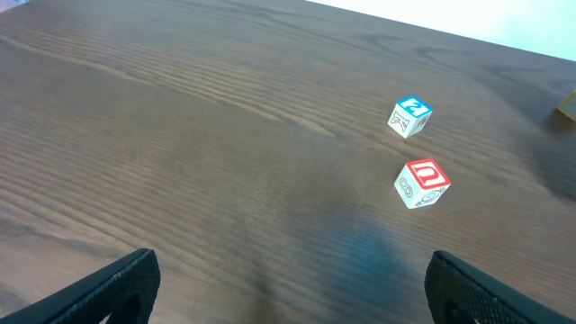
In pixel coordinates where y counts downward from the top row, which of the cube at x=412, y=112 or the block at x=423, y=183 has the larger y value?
the block
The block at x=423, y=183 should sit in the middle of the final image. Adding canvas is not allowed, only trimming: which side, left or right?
left
